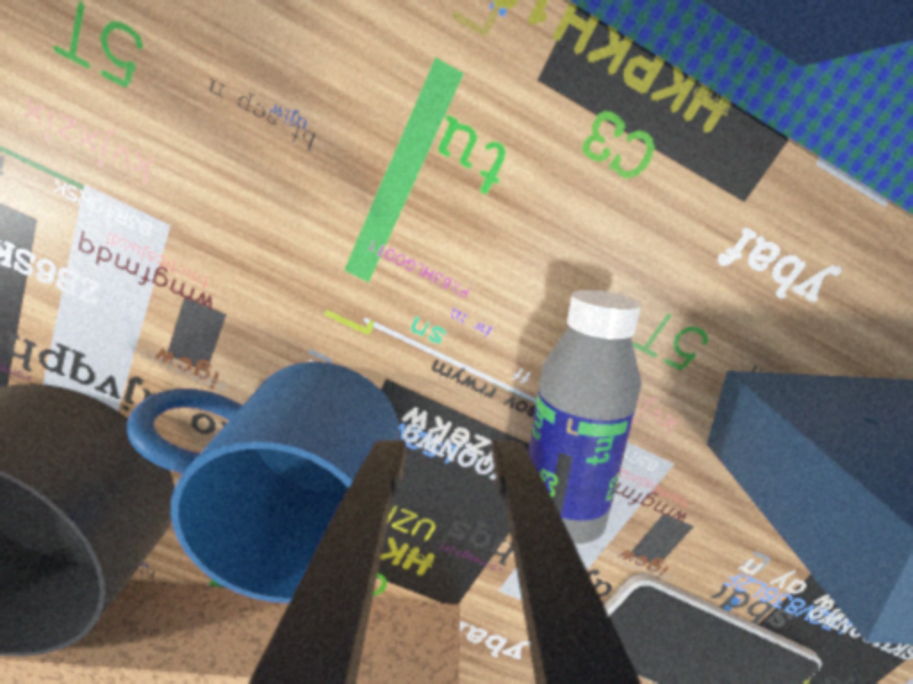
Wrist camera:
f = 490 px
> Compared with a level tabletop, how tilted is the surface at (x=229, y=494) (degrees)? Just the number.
90
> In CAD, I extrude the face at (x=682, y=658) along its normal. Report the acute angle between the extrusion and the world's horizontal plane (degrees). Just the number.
90
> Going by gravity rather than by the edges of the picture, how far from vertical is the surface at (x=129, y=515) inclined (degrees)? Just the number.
0
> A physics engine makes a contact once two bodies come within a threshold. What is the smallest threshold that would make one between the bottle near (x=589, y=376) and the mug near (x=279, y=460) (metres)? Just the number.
0.069
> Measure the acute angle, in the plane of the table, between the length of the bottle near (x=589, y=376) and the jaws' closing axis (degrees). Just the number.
86
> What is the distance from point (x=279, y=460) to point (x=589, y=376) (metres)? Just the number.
0.180
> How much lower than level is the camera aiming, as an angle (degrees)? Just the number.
68
